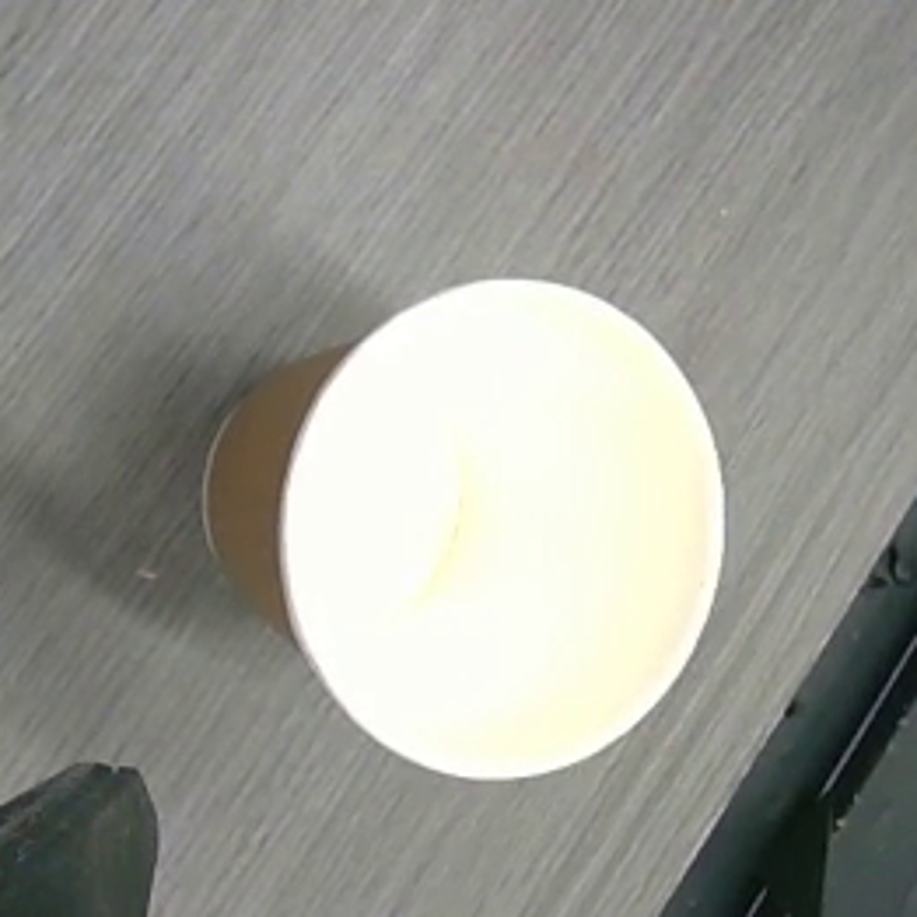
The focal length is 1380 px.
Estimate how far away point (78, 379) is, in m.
0.287
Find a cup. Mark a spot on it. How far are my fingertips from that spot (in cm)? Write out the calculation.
Where the fingertips would meet: at (542, 799), depth ≈ 14.9 cm
Cup: at (474, 502), depth ≈ 33.2 cm
Forward = object depth − fingertip depth = 33.2 − 14.9 = 18.3 cm
Right of the fingertips ≈ -2.1 cm
Down from the fingertips ≈ -4.9 cm
Straight-line distance = √(forward² + right² + down²) = √(18.3² + (-2.1)² + (-4.9)²) = 19.1 cm
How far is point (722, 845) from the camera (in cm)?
41.6
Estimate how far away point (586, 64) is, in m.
0.337
